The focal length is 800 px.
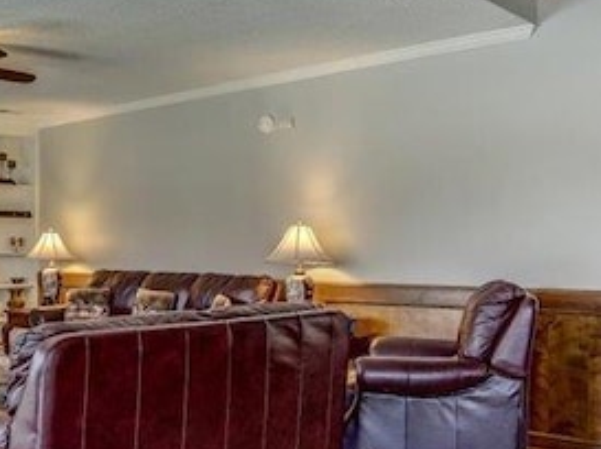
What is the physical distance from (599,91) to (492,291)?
60.3 inches

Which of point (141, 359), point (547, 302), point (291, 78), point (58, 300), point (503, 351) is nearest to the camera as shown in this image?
point (141, 359)

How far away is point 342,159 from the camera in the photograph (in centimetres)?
579

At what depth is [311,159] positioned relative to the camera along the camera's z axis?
19.5ft

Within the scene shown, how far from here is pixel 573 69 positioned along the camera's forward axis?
485 cm

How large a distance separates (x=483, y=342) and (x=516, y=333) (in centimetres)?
15

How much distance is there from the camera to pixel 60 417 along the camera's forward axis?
2.21 meters

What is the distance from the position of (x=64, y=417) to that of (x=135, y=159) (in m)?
5.16

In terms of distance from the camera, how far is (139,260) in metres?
7.11

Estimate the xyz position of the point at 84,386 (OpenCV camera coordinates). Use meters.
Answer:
(-0.63, 0.47, 2.25)

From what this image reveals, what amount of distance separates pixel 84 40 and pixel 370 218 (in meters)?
2.26

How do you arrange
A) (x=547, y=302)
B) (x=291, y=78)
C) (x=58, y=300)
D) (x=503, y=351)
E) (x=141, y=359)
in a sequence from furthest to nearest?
(x=58, y=300) → (x=291, y=78) → (x=547, y=302) → (x=503, y=351) → (x=141, y=359)

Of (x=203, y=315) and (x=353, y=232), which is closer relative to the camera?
(x=203, y=315)

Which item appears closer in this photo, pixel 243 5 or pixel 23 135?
pixel 243 5

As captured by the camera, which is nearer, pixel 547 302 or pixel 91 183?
pixel 547 302

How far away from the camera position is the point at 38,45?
16.3 ft

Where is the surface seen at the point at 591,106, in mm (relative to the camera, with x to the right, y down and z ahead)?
(1611, -659, 4793)

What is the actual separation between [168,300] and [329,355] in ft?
10.9

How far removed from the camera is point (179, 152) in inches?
269

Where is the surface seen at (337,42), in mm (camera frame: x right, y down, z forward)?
(219, -1156, 5212)

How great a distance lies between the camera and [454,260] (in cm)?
526

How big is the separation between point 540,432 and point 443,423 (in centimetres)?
121

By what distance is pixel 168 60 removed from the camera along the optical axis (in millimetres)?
5543
